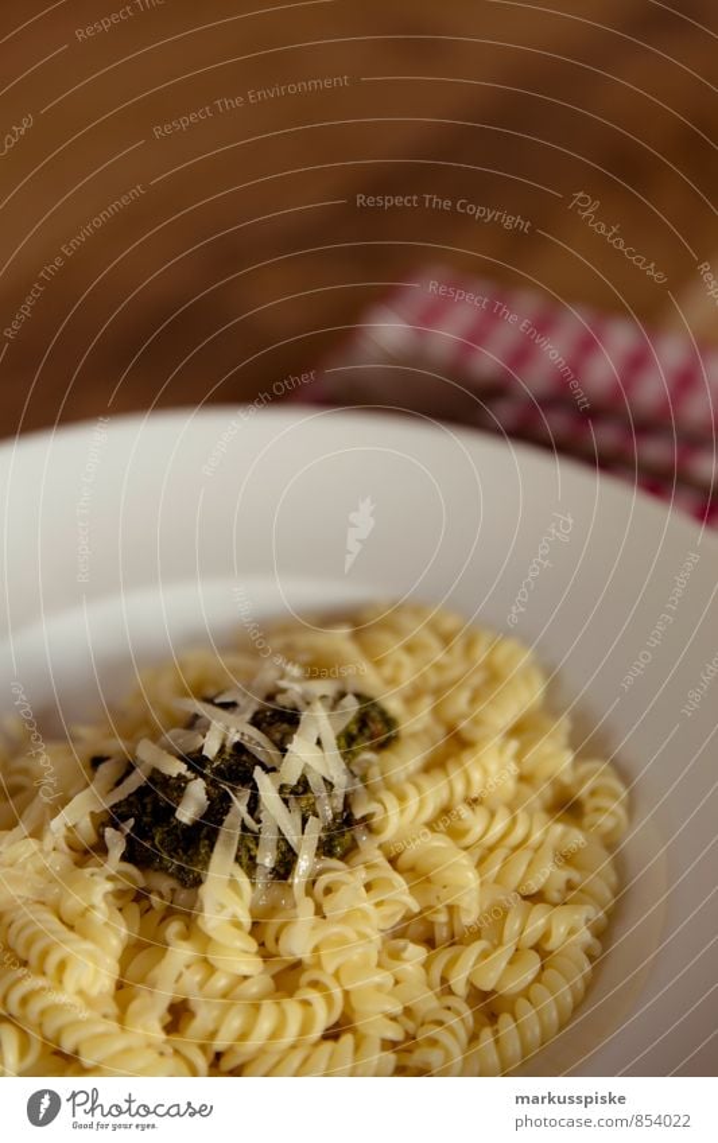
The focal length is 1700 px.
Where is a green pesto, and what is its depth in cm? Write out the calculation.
Location: (233, 778)
Edge pixels: (125, 848), (395, 735)
Span in pixels = √((395 - 125)² + (848 - 735)²) = 293 px
Real span ≈ 6.0 cm
Distance from the camera = focal length × real span / span in pixels = 1700 × 6.0 / 293 = 34.8 cm
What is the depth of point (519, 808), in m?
0.372
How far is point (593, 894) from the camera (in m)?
0.360
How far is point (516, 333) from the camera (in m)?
0.502
